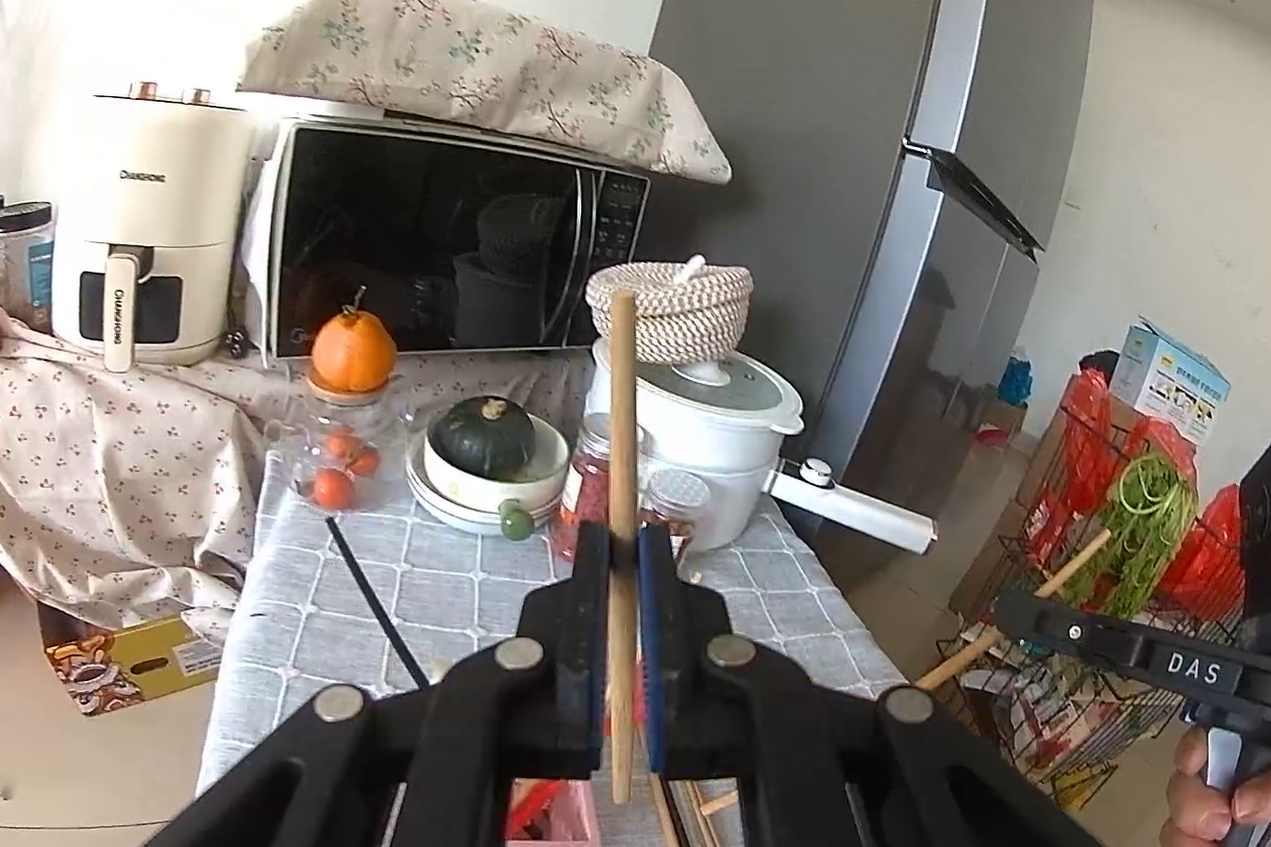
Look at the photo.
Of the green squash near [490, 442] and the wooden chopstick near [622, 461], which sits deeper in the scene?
My answer is the green squash.
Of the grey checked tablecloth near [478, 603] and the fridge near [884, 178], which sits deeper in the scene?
My answer is the fridge.
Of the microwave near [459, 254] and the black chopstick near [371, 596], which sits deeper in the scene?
My answer is the microwave.
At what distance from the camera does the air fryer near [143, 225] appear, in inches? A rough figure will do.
It's roughly 16 in from the lens.
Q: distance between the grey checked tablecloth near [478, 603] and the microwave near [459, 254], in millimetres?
About 373 mm apart.
